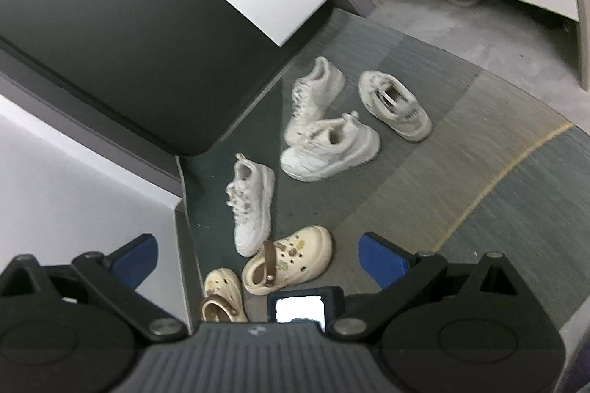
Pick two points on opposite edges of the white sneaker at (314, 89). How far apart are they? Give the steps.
Physical size ≈ 25.1 cm
Opposite edges: (284, 135), (332, 64)
Size in pixels = √((332 − 284)² + (135 − 64)²) = 86 px
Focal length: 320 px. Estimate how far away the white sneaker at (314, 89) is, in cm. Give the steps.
Distance = focal length × physical size ÷ size in pixels = 320 × 25.1 ÷ 86 = 93.4 cm
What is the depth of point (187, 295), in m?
0.874
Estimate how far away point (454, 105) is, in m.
0.589
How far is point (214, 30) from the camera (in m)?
1.039
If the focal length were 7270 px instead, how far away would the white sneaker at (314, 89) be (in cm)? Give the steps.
Distance = focal length × physical size ÷ size in pixels = 7270 × 25.1 ÷ 86 = 2121.8 cm
